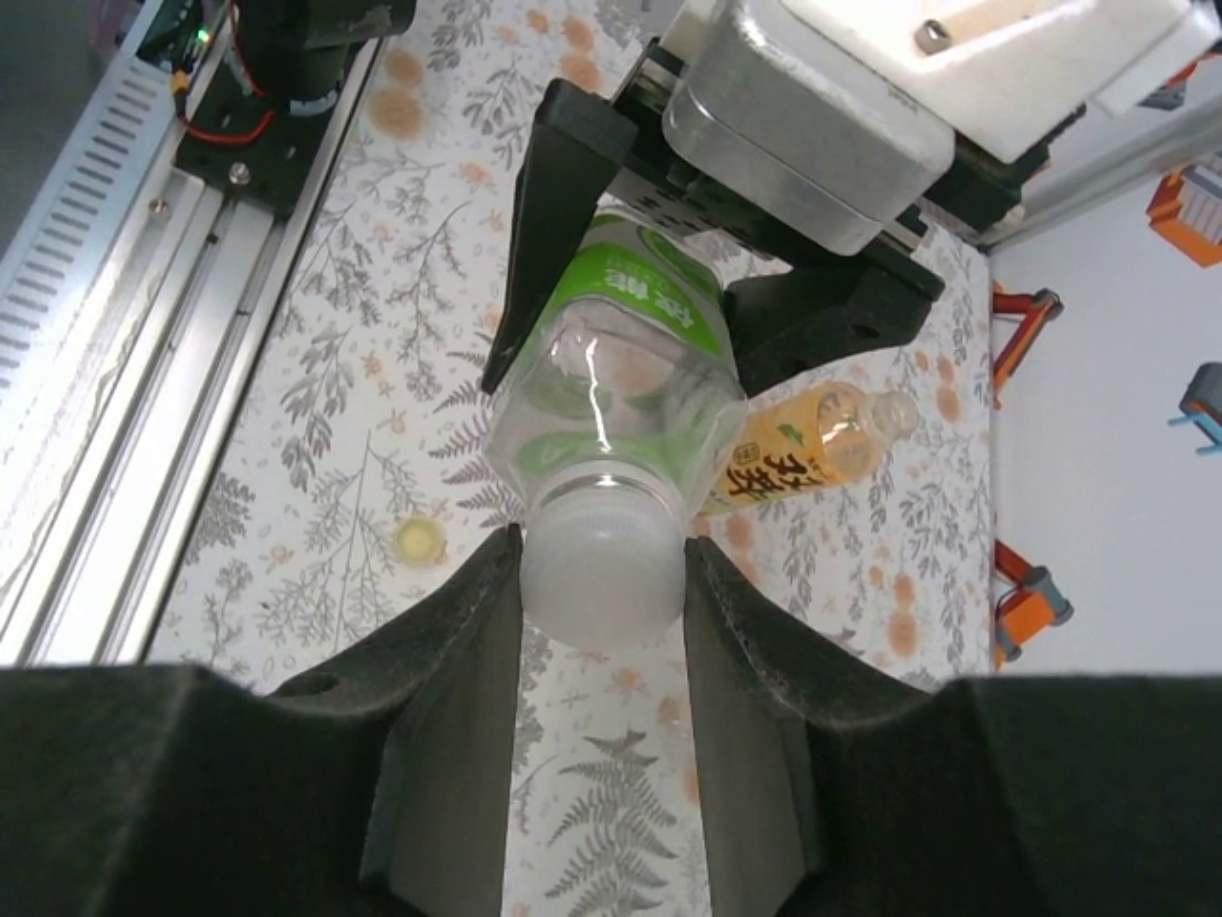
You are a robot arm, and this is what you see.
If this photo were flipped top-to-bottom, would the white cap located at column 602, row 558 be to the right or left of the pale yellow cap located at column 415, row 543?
Right
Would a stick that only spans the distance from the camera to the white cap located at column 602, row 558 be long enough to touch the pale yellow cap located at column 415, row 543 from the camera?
No
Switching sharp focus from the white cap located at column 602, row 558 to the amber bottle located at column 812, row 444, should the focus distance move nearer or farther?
Farther
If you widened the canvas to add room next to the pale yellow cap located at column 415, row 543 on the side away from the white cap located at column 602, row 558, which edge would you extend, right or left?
Left
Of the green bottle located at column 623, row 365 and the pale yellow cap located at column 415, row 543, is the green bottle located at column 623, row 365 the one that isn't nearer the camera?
No
